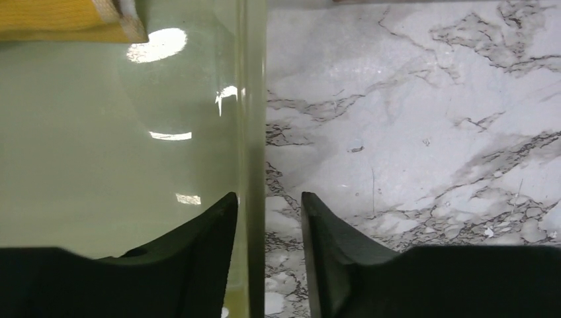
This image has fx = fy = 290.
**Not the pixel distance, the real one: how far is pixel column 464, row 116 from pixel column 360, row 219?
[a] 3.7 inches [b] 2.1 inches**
a

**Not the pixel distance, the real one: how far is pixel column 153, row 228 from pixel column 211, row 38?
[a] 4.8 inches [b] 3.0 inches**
a

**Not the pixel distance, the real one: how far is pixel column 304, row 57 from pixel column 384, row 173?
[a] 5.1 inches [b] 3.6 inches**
b

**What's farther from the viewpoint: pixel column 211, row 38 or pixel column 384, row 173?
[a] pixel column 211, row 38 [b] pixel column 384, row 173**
b

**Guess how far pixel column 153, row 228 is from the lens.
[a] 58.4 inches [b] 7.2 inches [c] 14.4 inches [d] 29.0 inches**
b

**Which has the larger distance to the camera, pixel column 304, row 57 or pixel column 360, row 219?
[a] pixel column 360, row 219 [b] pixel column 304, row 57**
a

